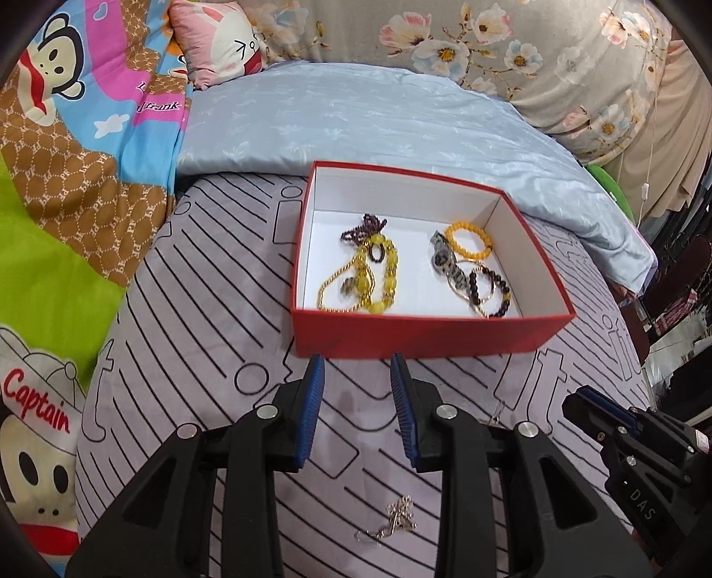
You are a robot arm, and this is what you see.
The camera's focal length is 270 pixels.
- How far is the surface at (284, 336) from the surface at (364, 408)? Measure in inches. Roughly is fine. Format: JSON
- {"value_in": 3}
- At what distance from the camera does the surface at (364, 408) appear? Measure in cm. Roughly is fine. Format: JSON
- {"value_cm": 18}
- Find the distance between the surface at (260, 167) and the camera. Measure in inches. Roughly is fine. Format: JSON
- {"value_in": 13}
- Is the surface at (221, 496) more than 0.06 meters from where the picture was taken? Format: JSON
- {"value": true}
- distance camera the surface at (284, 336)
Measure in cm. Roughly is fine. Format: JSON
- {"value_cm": 21}
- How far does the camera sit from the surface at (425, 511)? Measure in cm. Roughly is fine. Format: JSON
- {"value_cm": 14}
